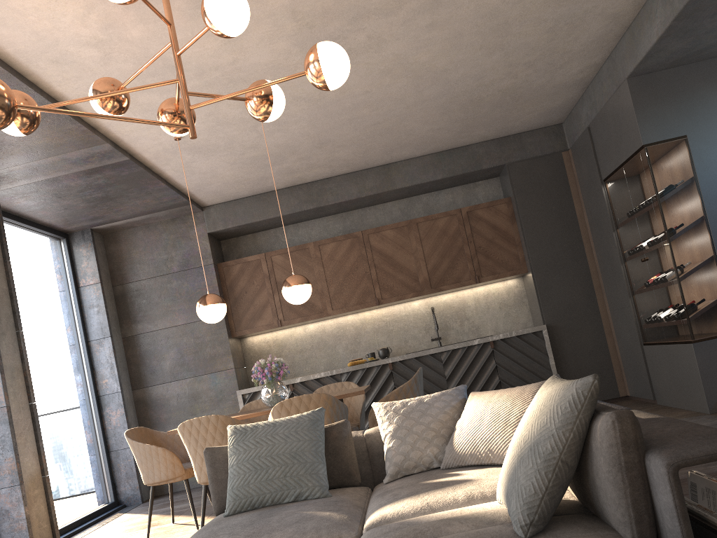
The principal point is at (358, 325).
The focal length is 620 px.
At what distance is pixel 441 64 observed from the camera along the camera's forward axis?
186 inches

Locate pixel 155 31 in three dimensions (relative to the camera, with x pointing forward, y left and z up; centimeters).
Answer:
(354, 117, 168)

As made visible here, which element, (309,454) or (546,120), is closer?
(309,454)

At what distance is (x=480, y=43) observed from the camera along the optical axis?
14.8 feet

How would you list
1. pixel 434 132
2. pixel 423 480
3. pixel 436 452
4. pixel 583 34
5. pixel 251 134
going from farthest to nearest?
pixel 434 132 > pixel 251 134 > pixel 583 34 > pixel 436 452 > pixel 423 480

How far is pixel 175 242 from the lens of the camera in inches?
275

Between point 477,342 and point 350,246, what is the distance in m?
1.77

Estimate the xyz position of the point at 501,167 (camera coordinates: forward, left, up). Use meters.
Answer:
(6.84, -1.58, 1.75)

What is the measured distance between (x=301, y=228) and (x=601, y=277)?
11.2 feet

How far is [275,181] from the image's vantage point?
664 centimetres

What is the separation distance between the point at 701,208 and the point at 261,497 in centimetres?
414

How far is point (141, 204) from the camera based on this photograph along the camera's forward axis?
20.7 ft

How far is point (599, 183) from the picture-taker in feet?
19.8

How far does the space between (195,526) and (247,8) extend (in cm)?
373

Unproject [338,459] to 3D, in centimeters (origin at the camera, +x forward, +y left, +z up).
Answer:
(313, 10, -68)

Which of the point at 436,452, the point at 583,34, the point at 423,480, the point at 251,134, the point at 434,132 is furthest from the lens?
the point at 434,132

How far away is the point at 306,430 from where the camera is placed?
307 centimetres

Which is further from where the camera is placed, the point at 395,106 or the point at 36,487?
the point at 395,106

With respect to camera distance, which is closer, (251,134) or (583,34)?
(583,34)

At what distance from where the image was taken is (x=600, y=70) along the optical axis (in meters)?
5.46

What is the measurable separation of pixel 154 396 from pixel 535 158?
4.94m

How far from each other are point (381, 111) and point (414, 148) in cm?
124

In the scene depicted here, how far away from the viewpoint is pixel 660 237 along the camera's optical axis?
5.03 m
